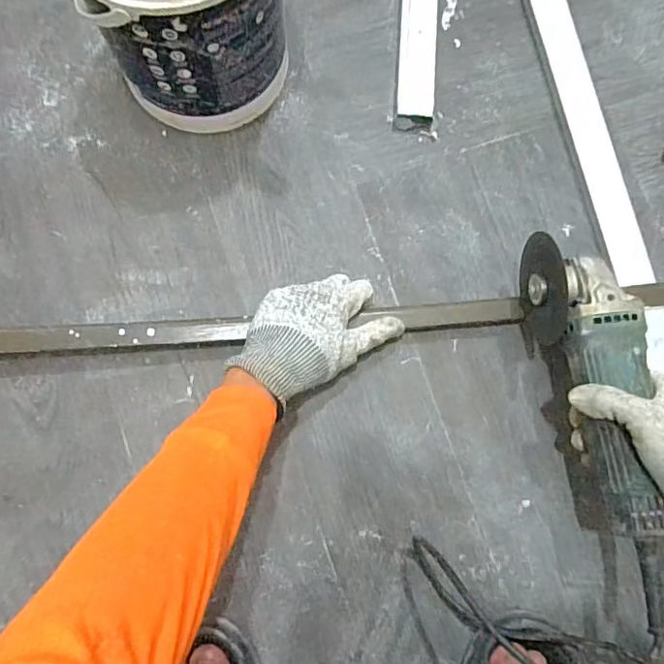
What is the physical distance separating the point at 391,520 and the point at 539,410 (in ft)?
0.62

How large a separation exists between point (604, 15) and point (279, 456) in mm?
624

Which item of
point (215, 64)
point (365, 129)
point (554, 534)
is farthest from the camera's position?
point (365, 129)

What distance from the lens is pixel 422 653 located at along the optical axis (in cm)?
51.4

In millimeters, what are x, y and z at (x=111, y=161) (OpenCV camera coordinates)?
(-231, -178, 579)

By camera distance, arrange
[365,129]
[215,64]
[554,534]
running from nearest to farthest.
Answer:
[215,64]
[554,534]
[365,129]

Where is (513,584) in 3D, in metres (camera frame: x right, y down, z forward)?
(0.180, 0.251, 0.529)

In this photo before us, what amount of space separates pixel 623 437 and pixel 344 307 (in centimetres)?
25.7

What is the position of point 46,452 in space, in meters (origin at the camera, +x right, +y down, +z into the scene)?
(-0.279, 0.118, 0.533)

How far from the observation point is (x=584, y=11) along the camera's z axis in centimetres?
63.9

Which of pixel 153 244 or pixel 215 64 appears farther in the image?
pixel 153 244

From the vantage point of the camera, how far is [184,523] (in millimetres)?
310

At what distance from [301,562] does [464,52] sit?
1.886ft

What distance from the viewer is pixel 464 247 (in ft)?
1.91

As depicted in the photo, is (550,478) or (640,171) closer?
(550,478)

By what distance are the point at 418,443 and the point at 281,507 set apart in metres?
0.15

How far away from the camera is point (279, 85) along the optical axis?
0.60 meters

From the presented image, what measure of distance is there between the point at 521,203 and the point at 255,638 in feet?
1.70

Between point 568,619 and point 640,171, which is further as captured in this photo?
point 640,171

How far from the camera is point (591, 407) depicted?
44.2 centimetres

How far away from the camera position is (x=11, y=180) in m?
0.57

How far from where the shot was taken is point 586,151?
587 mm

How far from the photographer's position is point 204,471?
0.34 meters
